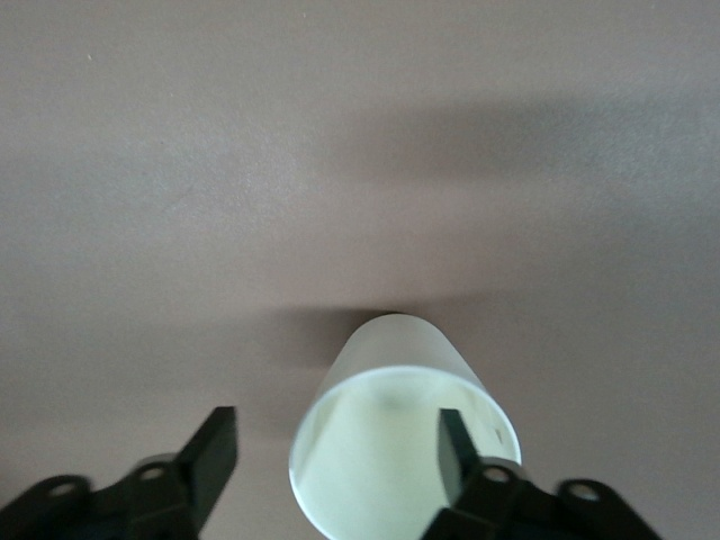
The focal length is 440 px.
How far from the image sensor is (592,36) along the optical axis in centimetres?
18.6

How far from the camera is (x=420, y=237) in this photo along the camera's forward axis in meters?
0.21

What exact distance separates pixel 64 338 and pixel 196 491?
156 mm

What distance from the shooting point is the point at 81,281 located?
221 mm

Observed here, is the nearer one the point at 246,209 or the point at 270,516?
the point at 246,209

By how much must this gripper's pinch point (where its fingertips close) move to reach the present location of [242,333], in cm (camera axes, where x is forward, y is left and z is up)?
(6.0, 5.2, 3.2)

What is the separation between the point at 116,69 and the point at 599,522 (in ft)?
0.79

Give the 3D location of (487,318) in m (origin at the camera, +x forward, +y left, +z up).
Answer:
(0.217, -0.062, -0.022)

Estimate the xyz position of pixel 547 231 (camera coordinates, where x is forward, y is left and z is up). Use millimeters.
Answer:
(206, -87, 21)

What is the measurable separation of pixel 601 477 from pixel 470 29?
23.8 cm

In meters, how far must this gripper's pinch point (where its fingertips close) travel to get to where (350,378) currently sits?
0.04

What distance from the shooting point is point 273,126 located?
199 millimetres

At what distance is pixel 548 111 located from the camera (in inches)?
7.62

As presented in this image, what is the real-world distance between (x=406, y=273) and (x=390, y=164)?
5.2cm

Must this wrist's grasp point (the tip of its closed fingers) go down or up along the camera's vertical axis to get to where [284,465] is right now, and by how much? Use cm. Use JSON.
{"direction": "down", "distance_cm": 4.4}

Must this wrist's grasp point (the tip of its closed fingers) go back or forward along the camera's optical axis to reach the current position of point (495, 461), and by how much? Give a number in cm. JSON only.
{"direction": "back", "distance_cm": 4.8}

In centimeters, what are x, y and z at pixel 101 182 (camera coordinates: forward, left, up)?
(20.8, 12.6, 4.4)

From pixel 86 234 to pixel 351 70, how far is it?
15.2cm

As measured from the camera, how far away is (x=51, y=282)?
0.727 ft

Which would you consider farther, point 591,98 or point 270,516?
point 270,516

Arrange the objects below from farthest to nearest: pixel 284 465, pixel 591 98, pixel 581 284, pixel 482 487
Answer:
pixel 284 465
pixel 581 284
pixel 591 98
pixel 482 487

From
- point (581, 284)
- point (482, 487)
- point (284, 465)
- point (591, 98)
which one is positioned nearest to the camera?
point (482, 487)

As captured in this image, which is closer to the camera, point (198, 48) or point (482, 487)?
point (482, 487)

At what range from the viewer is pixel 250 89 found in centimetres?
19.6

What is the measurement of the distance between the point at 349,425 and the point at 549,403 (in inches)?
4.20

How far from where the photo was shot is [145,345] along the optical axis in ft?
0.75

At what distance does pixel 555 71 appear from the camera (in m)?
0.19
